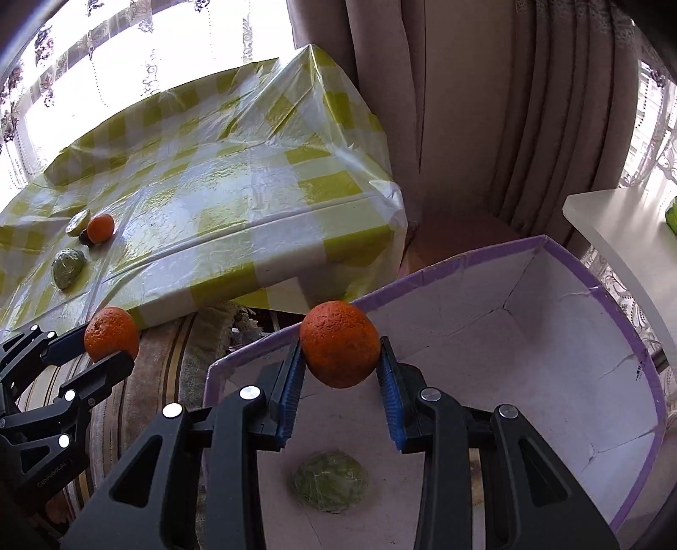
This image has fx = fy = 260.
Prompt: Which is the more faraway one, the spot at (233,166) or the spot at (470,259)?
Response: spot at (233,166)

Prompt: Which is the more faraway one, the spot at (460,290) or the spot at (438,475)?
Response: spot at (460,290)

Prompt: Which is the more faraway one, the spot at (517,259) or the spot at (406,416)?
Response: spot at (517,259)

